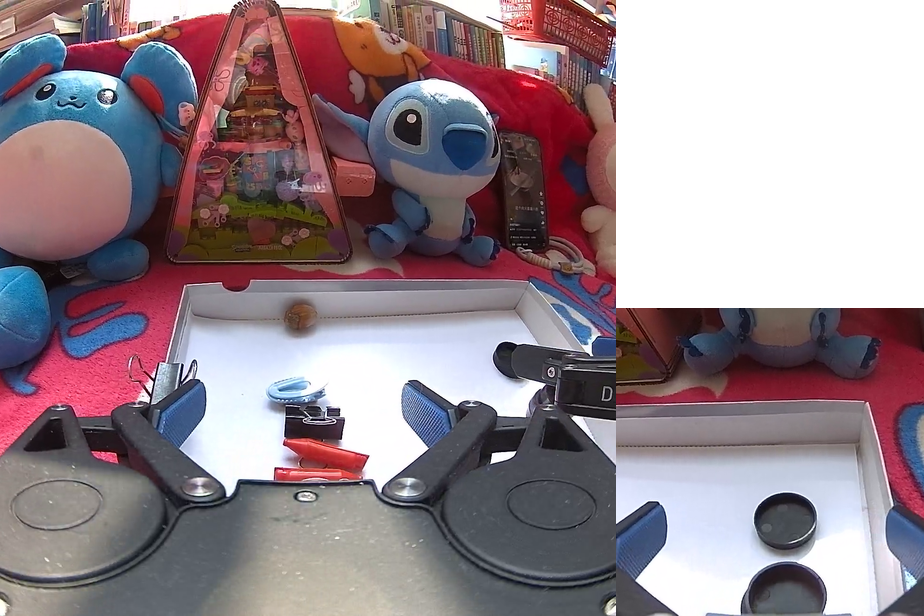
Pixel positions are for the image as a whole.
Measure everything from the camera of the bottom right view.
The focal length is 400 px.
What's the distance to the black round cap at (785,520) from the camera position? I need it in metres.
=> 0.213
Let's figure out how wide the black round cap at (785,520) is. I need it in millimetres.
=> 34
